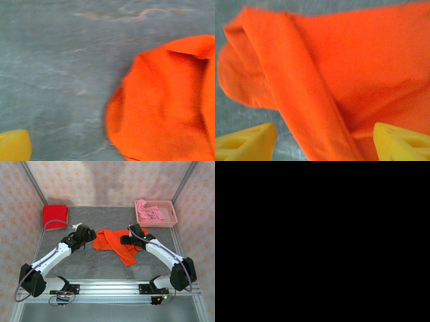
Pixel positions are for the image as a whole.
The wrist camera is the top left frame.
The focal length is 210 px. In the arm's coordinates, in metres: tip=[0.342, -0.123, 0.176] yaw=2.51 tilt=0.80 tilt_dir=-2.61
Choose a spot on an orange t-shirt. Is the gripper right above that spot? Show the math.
Orange t-shirt: at (176, 121)
Going straight down, the gripper lands at: (81, 123)
Gap right in the image: about 0.113 m
Gap up in the image: about 0.000 m
Image right, in the arm's axes = (cos(yaw), sin(yaw)) = (cos(2.51), sin(2.51)) = (-0.807, 0.590)
Image up, in the arm's axes = (-sin(yaw), cos(yaw)) = (-0.590, -0.807)
Move = gap right * image right + gap up * image up = 0.113 * (-0.807, 0.590) + 0.000 * (-0.590, -0.807) = (-0.091, 0.067) m
Goal = tip + move = (0.342, -0.123) + (-0.091, 0.067) = (0.251, -0.056) m
Distance to move = sqrt((-0.091)^2 + 0.067^2) = 0.113 m
Lined up (within 0.02 m)? 0.113 >= 0.02, so no
